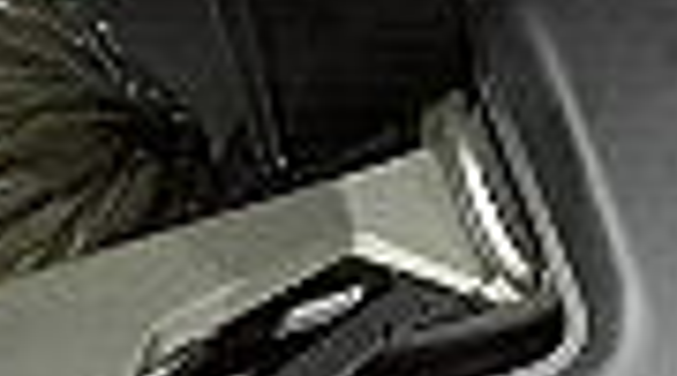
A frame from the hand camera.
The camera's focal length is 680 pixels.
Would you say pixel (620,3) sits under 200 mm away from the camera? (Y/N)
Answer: N
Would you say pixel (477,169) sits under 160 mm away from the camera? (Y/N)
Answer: N
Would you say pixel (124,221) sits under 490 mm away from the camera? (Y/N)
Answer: Y
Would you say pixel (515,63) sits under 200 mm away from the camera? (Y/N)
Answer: N
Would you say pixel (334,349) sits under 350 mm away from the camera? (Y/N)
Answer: Y
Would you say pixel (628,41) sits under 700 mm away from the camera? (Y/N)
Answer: Y
